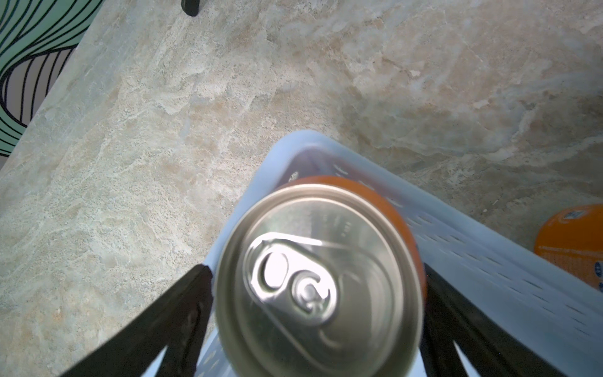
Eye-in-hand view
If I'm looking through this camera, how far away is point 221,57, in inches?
approx. 9.3 in

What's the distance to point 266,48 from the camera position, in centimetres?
approx. 22.7 cm

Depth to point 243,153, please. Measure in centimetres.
approx. 20.3 cm

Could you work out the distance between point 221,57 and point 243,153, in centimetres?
approx. 11.5 cm

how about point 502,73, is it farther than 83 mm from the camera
yes

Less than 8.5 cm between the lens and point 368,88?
no

